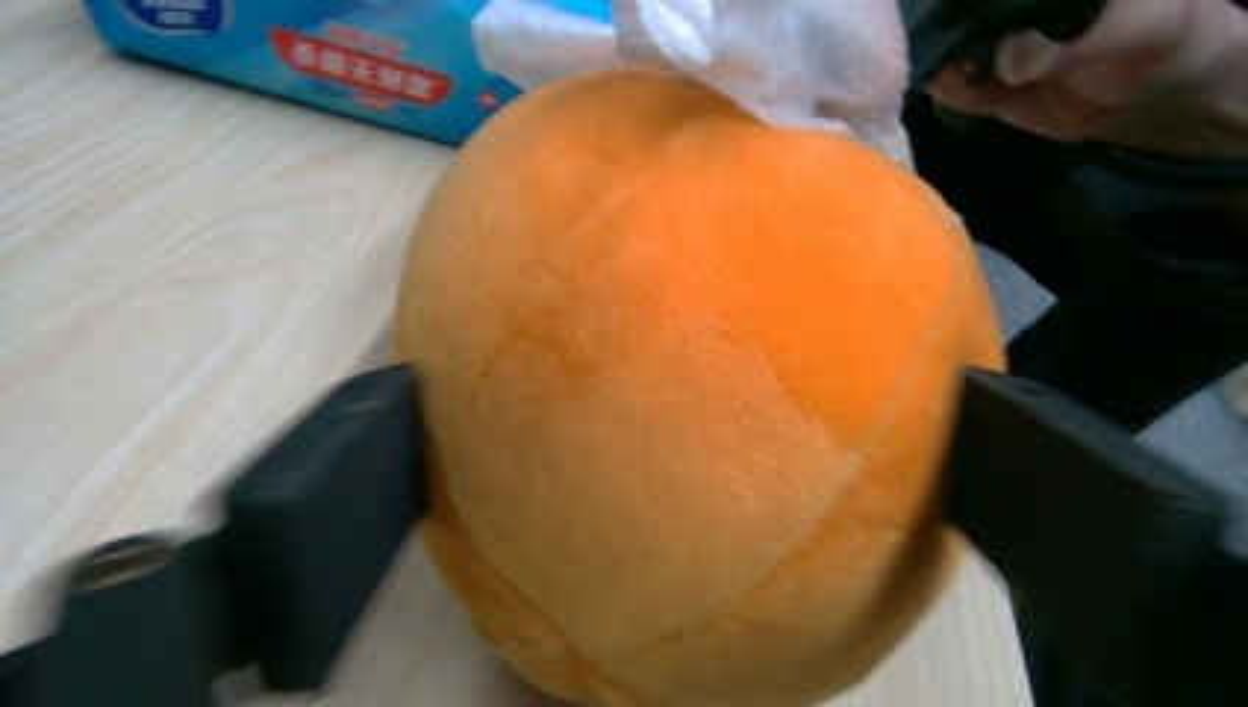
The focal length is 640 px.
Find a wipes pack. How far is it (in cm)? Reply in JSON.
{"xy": [375, 60], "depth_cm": 22.3}
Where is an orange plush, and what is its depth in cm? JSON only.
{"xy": [696, 322], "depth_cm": 8.5}
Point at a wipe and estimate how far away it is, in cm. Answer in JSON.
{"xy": [805, 57], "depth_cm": 9.1}
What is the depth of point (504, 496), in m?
0.081
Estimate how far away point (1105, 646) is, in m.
0.064
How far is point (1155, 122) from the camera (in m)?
0.216
